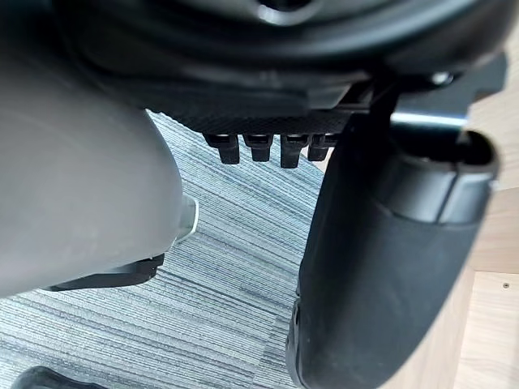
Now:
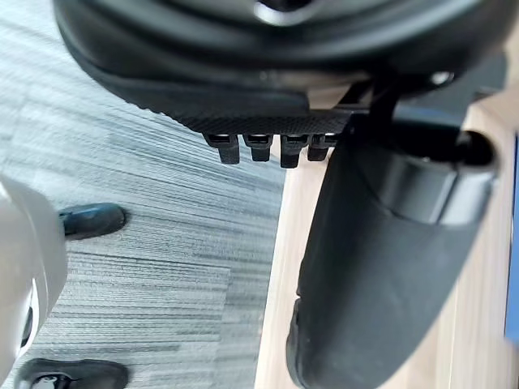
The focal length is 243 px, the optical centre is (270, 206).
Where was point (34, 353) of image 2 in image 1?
[43, 360]
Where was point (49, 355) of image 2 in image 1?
[59, 367]
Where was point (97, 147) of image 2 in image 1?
[178, 154]
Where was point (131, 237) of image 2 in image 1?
[184, 252]
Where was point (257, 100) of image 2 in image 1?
on the gripper
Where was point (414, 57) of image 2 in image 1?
on the gripper
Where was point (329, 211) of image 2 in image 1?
on the gripper
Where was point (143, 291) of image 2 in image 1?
[178, 318]
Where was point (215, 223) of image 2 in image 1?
[271, 258]
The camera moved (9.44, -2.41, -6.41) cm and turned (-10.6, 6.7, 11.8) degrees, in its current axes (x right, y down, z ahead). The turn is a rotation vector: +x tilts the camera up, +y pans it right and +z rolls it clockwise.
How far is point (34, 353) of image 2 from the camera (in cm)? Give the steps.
Match in image 1: (43, 360)
Lens distortion: too large to triangulate
Estimated depth ≈ 46.0 cm
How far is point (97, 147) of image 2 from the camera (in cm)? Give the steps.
Match in image 1: (178, 154)
Lens distortion: small
With the camera's turn undone = (178, 154) rotated by (10.6, -6.7, -11.8) degrees = (123, 126)
Parallax in x = 123 - 97 = 26 px
Pixels from centre = 123 - 270 = -147 px
Depth = (focal length · move right - pixels from centre · move ahead) / parallax = (243 · 9.44 - (-147) · (-6.41)) / 26 = (2293.92 - 942.27) / 26 = 1351.65 / 26 = 52.0 cm
